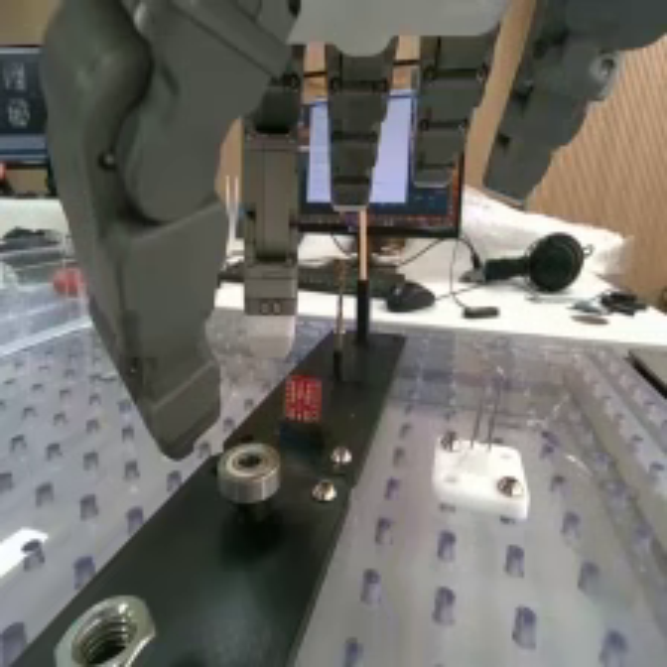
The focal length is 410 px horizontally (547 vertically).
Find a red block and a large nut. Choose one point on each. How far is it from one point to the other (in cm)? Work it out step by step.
Red block: pixel (305, 397), depth ≈ 20.4 cm
Large nut: pixel (108, 638), depth ≈ 9.5 cm
Offset in the image plane ≈ 4.8 cm
Depth offset = 20.4 − 9.5 = 10.9 cm
Straight-line distance = √(offset in the image plane² + depth offset²) = √(4.8² + 10.9²) = 11.9 cm
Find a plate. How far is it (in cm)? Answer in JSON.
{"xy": [284, 558], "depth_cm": 13.5}
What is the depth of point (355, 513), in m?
0.166
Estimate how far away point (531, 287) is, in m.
0.913
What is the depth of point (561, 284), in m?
0.863
